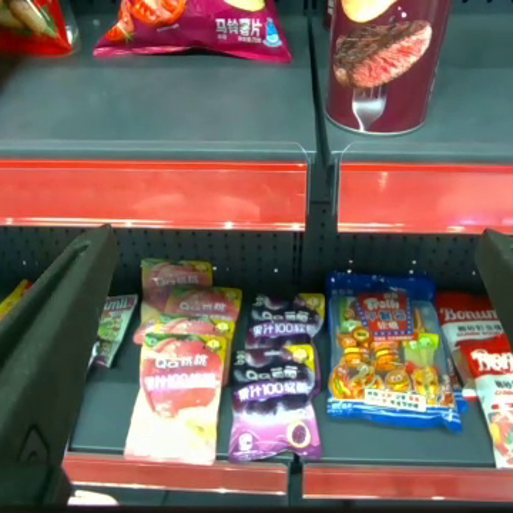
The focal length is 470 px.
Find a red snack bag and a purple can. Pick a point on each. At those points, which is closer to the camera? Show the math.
Red snack bag: at (231, 27), depth ≈ 37.3 cm
Purple can: at (386, 30), depth ≈ 24.7 cm
Depths: 24.7 < 37.3
Closer to the camera: purple can
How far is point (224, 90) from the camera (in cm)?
33.9
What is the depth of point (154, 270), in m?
0.73
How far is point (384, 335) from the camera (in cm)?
63.7
